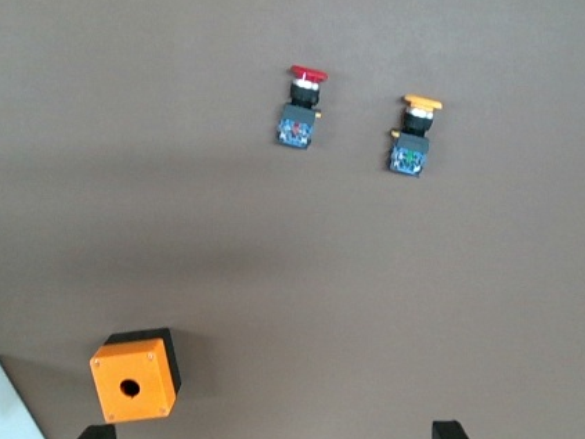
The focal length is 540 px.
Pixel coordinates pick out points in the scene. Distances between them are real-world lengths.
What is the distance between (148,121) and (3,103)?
6.00 inches

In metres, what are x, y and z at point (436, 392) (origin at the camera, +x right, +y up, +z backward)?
(0.173, -0.209, -0.632)

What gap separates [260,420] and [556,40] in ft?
1.760

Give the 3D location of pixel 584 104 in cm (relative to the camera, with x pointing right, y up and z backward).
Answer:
(30.5, 12.0, -55.0)

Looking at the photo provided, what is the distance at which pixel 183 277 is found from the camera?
60.7 centimetres

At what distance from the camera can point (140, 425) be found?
25.70 inches

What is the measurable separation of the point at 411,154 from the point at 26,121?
0.403 metres

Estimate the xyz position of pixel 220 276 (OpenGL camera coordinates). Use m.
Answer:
(-0.081, -0.064, -0.606)

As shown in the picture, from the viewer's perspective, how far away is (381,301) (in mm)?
607

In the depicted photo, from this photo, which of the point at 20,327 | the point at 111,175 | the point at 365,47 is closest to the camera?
the point at 365,47

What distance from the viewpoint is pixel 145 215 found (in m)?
0.593

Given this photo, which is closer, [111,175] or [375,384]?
[111,175]

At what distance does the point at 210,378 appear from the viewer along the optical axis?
2.085ft

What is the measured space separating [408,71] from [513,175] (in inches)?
6.28

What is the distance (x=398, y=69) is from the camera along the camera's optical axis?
54.9 cm

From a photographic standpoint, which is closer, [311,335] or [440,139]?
[440,139]

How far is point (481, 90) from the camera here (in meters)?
0.550

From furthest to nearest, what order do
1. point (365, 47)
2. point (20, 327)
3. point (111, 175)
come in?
point (20, 327) → point (111, 175) → point (365, 47)

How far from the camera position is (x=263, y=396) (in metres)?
0.640

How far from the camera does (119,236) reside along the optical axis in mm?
599

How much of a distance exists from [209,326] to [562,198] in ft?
1.376

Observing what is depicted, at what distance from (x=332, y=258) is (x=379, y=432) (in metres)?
0.233

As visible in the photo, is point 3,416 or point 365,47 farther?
point 3,416
